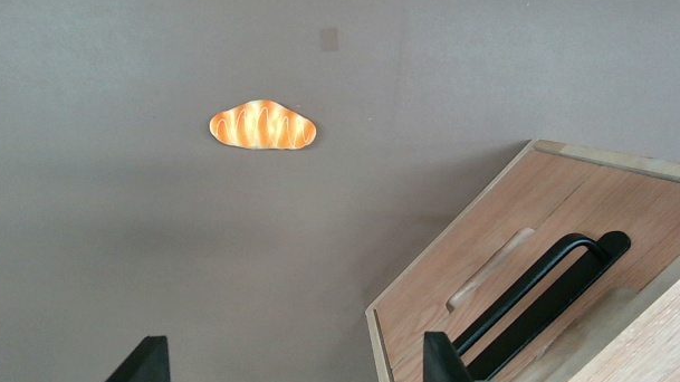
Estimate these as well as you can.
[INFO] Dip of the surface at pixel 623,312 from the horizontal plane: 86°
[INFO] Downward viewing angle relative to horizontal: 78°
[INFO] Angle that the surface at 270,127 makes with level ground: 6°
